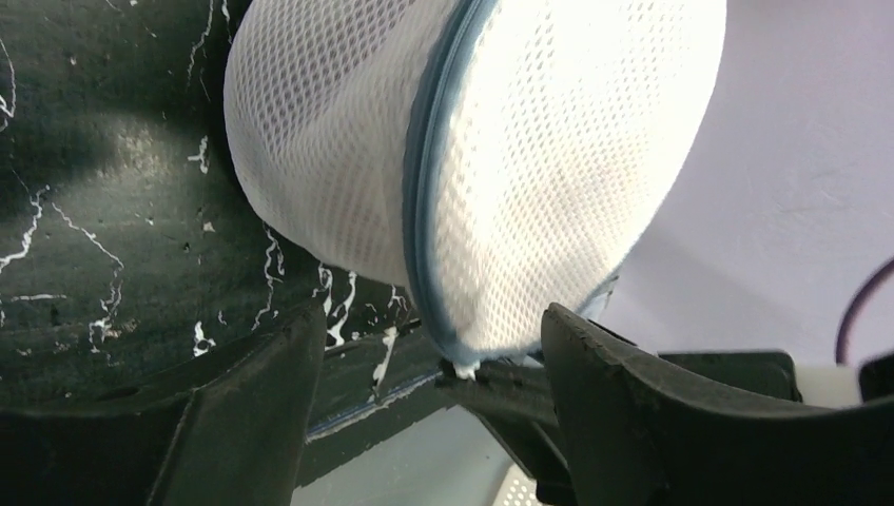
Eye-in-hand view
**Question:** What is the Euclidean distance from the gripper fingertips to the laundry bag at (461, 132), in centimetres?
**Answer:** 6.0 cm away.

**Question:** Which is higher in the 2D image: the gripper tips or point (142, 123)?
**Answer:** Point (142, 123) is higher in the 2D image.

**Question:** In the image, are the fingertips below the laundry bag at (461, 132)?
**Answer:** Yes.

